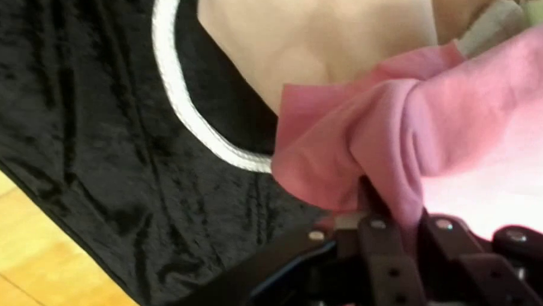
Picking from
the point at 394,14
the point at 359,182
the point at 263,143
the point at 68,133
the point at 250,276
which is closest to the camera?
the point at 250,276

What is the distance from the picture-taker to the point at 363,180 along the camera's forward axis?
0.517 ft

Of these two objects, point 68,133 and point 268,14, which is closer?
point 268,14

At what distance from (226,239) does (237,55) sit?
0.587ft

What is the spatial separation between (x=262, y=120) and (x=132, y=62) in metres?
0.100

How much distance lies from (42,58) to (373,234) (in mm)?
252

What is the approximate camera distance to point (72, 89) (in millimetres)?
300

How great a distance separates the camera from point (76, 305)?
0.395 m

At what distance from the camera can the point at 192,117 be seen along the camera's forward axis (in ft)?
1.058

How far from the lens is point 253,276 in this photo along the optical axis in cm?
10.3

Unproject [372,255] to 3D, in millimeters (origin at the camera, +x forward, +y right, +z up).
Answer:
(104, 24, -25)

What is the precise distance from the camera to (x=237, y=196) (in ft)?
1.226

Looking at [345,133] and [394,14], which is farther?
[394,14]

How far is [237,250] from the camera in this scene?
0.405 m

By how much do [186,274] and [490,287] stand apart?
348mm

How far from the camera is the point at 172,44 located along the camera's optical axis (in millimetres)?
295

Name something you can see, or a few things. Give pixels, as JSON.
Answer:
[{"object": "white rope", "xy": [171, 67]}]

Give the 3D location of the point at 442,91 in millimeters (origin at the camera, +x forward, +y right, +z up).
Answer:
(153, 61, 22)
